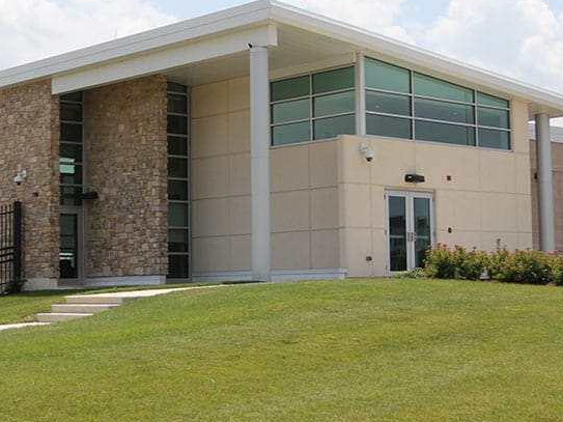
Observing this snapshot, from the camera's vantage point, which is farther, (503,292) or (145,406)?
(503,292)

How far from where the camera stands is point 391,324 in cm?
1303

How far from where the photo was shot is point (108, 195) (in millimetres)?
26065

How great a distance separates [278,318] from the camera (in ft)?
44.2

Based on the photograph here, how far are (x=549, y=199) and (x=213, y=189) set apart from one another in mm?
10629

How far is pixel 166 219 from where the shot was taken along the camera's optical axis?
24780 mm

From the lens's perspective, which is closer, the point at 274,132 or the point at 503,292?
the point at 503,292

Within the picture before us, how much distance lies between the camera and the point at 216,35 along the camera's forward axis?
21678mm

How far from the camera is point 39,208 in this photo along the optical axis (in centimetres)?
2555

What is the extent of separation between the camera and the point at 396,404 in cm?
886

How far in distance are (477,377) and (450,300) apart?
5.41 m

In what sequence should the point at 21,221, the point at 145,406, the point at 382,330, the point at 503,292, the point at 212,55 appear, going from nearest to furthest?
the point at 145,406 < the point at 382,330 < the point at 503,292 < the point at 212,55 < the point at 21,221

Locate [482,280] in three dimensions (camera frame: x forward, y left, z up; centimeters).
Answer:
(2002, -416, -144)

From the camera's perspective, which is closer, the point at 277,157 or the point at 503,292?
the point at 503,292

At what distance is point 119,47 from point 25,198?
5.26 m

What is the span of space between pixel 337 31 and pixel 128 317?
926 centimetres

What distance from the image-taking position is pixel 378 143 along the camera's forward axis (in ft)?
76.4

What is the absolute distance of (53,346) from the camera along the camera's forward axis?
40.4 feet

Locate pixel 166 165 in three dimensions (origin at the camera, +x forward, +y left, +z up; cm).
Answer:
(2493, 298, 118)

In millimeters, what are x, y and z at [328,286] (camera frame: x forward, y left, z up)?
(16960, -819, -1327)

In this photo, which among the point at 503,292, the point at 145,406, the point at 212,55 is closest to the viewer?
the point at 145,406

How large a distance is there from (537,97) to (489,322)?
16.3 m

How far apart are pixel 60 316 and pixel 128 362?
761 centimetres
